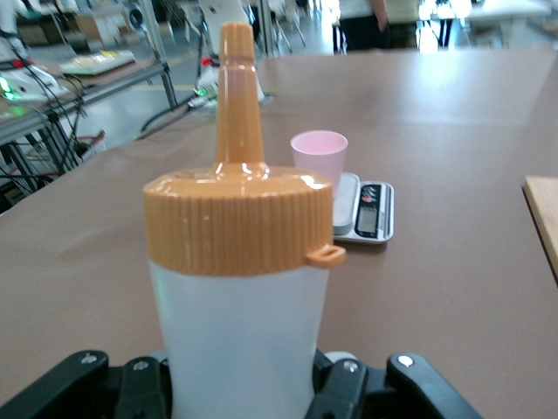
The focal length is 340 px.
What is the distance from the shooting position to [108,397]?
3.85 inches

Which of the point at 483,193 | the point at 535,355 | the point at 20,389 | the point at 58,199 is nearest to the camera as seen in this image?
the point at 535,355

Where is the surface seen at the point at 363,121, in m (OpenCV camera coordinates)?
(0.211, -0.219, 0.839)

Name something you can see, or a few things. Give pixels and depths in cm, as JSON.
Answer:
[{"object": "bottle", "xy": [237, 289], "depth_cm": 7.5}]

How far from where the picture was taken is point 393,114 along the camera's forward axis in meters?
0.859

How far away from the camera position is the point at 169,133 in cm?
88.6

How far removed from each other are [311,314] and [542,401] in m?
0.323

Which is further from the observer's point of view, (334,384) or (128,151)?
(128,151)

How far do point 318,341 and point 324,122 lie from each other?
0.617m

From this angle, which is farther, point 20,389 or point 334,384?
point 20,389

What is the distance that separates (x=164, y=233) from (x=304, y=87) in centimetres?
113.2

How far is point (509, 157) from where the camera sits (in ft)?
2.055

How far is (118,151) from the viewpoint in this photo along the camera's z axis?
2.678 ft

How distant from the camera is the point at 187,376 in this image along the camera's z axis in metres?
0.087

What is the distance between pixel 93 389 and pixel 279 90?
3.673 feet

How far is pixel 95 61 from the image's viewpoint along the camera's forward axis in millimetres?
1646

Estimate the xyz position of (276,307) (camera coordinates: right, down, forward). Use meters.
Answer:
(-0.001, 0.023, 0.078)

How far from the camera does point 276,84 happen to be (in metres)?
1.189
